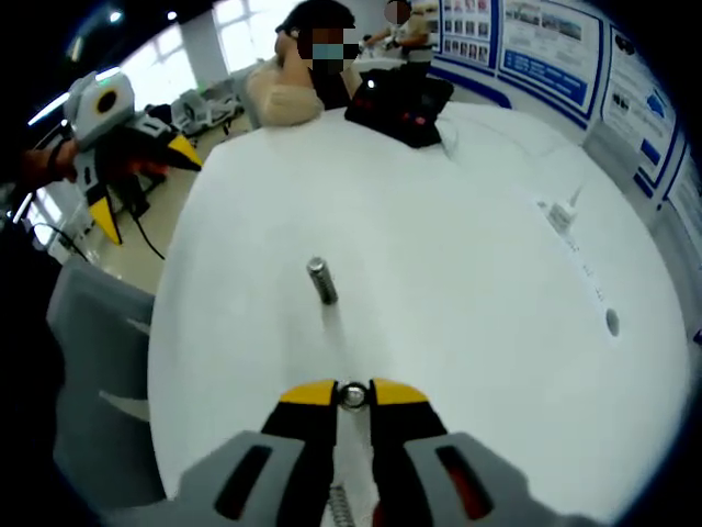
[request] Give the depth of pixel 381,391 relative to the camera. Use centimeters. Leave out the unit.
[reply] 8.8
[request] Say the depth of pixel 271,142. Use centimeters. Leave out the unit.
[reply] 42.1
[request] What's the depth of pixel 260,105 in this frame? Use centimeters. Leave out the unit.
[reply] 45.6
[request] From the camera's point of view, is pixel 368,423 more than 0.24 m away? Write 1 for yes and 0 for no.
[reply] 0
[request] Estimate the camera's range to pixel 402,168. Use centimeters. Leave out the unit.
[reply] 31.7
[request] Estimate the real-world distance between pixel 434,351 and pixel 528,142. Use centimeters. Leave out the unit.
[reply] 58.0
